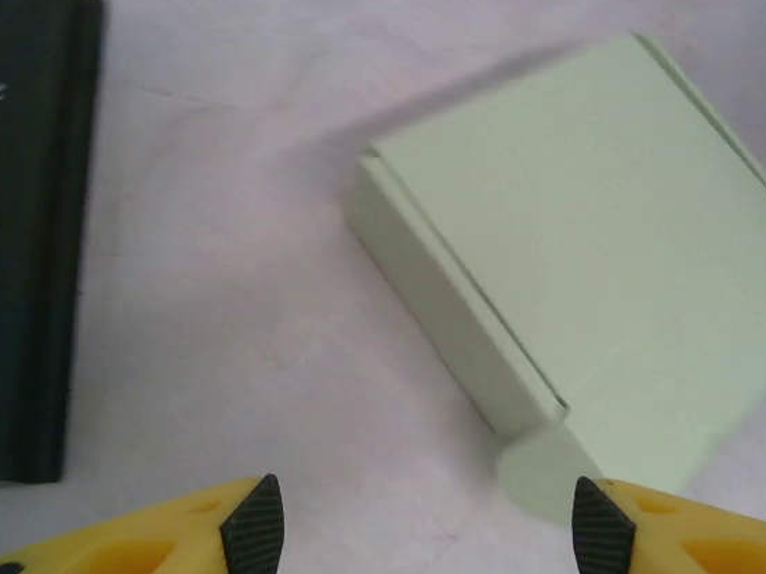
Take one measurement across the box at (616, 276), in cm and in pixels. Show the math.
Actual span ≈ 14.3 cm
Opposite edges: (505, 85), (714, 444)
Span in the image = sqrt((714 - 505)^2 + (444 - 85)^2) = 415 px
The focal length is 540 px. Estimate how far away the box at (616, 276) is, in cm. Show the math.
Depth = focal length * actual span / span in the image = 540 * 14.3 / 415 = 18.6 cm
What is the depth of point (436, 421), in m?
0.191
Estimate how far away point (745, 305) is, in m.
0.195
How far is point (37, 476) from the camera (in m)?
0.148
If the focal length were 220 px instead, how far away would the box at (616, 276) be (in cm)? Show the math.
Depth = focal length * actual span / span in the image = 220 * 14.3 / 415 = 7.6 cm
